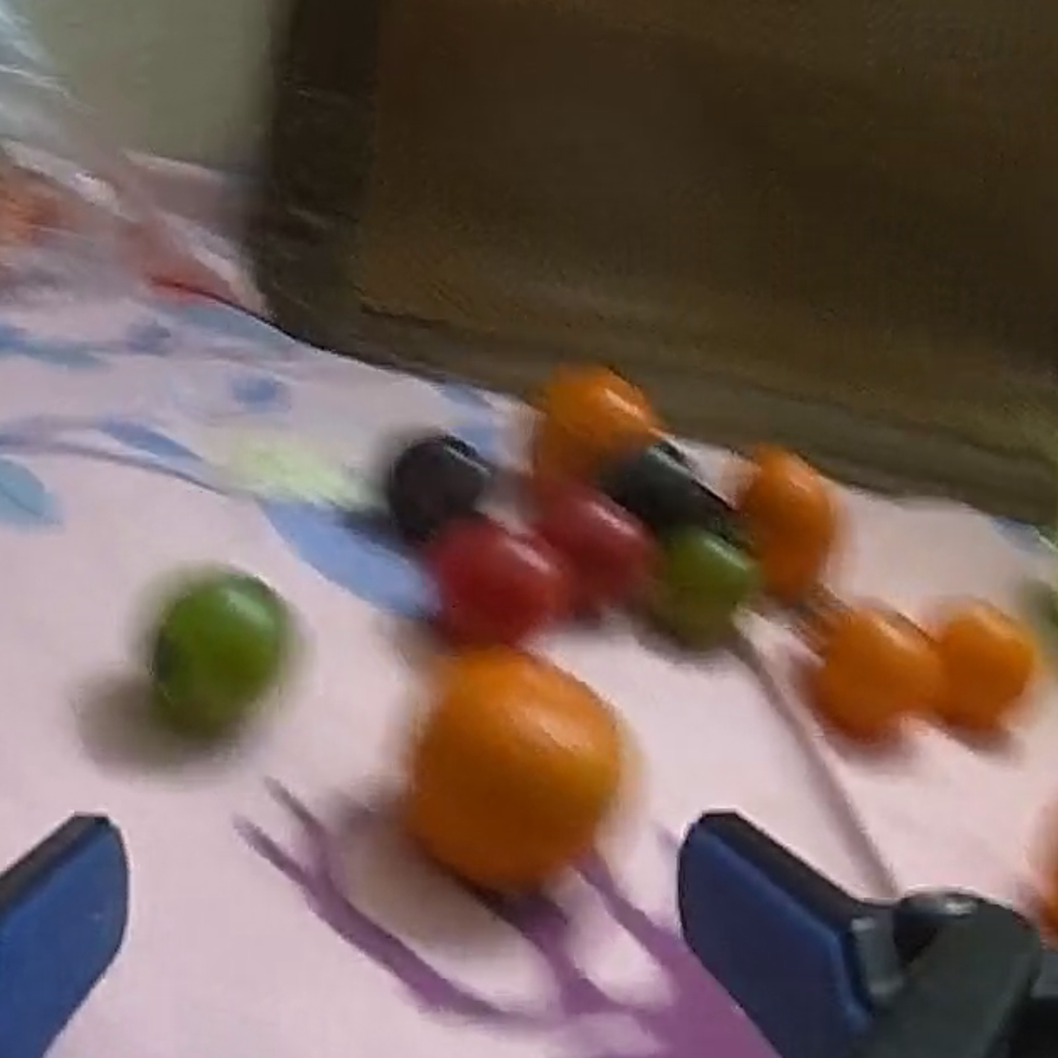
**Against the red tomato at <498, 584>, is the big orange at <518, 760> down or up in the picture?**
down

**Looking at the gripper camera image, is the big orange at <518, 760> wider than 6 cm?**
No.

